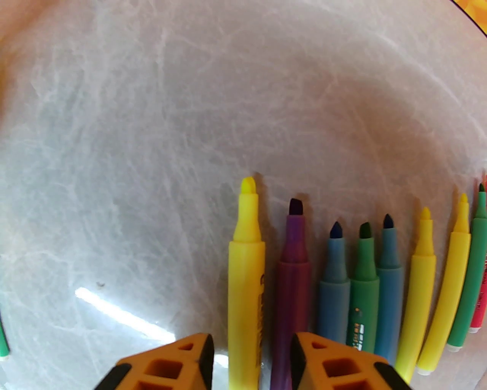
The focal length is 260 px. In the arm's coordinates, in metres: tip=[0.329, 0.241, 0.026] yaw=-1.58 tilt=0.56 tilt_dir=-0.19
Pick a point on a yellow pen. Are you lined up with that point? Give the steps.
Yellow pen: at (246, 266)
Spot straight below the gripper: (249, 329)
Offset right in the picture: about -0.001 m
Offset up in the picture: about 0.027 m
Picture right, in the arm's axes = (cos(yaw), sin(yaw)) = (cos(-1.58), sin(-1.58)) = (-0.009, -1.000)
Picture up, in the arm's axes = (-sin(yaw), cos(yaw)) = (1.000, -0.009)
Move = offset right * picture right + offset up * picture up = -0.001 * (-0.009, -1.000) + 0.027 * (1.000, -0.009) = (0.027, 0.001) m
Goal = tip + move = (0.329, 0.241) + (0.027, 0.001) = (0.356, 0.242) m
Distance to move = sqrt(0.027^2 + 0.001^2) = 0.027 m
Lined up (within 0.02 m)? 0.027 >= 0.02, so no
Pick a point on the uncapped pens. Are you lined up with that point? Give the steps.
Uncapped pens: at (365, 285)
Spot straight below the gripper: (249, 329)
Offset right in the picture: about 0.052 m
Offset up in the picture: about 0.015 m
Picture right, in the arm's axes = (cos(yaw), sin(yaw)) = (cos(-1.58), sin(-1.58)) = (-0.009, -1.000)
Picture up, in the arm's axes = (-sin(yaw), cos(yaw)) = (1.000, -0.009)
Move = offset right * picture right + offset up * picture up = 0.052 * (-0.009, -1.000) + 0.015 * (1.000, -0.009) = (0.015, -0.052) m
Goal = tip + move = (0.329, 0.241) + (0.015, -0.052) = (0.344, 0.189) m
Distance to move = sqrt(0.015^2 + (-0.052)^2) = 0.054 m
Lined up (within 0.02 m)? 0.054 >= 0.02, so no
